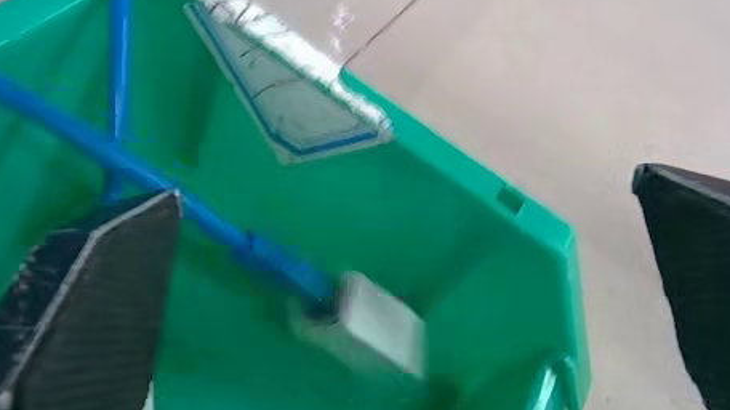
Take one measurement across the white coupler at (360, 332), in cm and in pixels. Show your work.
True span ≈ 2.6 cm
Endpoints: (341, 361), (388, 292)
Apparent span = √((388 − 341)² + (361 − 292)²) = 83 px
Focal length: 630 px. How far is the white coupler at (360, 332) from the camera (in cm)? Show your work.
Distance from the camera = focal length × true span / apparent span = 630 × 2.6 / 83 = 19.7 cm
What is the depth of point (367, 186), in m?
0.175
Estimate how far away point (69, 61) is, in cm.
16.6
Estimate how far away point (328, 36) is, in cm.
30.4
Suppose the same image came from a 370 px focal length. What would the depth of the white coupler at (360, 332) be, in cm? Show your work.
Distance from the camera = focal length × true span / apparent span = 370 × 2.6 / 83 = 11.6 cm
